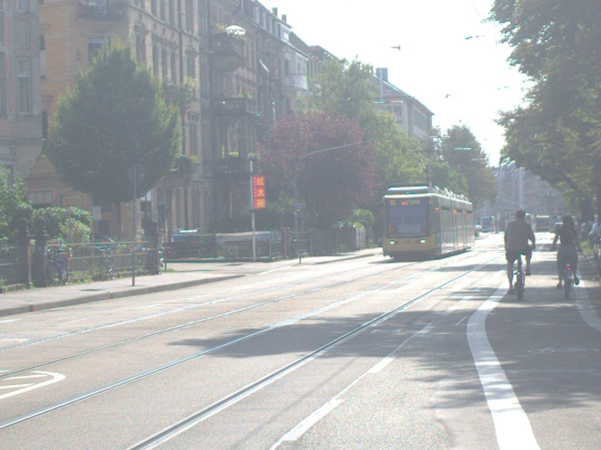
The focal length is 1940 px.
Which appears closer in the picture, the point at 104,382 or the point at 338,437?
the point at 338,437

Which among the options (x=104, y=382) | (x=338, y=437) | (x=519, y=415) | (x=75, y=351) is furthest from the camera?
(x=75, y=351)

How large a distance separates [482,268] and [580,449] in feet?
85.6

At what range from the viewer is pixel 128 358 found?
22.5 metres

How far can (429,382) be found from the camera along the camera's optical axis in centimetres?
1775

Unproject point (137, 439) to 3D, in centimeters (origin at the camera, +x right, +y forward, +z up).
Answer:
(-116, 1378, -152)

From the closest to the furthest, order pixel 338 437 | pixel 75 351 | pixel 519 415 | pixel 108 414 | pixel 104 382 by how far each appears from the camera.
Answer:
pixel 338 437 < pixel 519 415 < pixel 108 414 < pixel 104 382 < pixel 75 351

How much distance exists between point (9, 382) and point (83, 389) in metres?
1.38

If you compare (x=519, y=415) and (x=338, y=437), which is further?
(x=519, y=415)

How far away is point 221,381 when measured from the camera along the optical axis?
60.8 feet

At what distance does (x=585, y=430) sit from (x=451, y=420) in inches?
52.7

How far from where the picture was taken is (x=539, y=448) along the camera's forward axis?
1253 cm

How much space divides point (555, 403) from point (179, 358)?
7.53m

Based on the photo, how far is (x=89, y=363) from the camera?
2153 centimetres

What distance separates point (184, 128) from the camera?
76.7 meters

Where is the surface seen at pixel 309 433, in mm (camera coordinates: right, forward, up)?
(62, 13727, -1463)

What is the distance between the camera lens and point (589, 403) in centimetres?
1508

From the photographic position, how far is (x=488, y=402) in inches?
615

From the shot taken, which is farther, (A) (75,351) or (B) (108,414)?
(A) (75,351)

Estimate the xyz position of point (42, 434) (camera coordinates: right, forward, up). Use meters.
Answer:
(-1.90, 14.28, -1.54)

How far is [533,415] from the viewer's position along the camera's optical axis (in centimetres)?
1448

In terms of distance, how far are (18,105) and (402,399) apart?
56617 millimetres

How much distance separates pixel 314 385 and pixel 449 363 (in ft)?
9.17
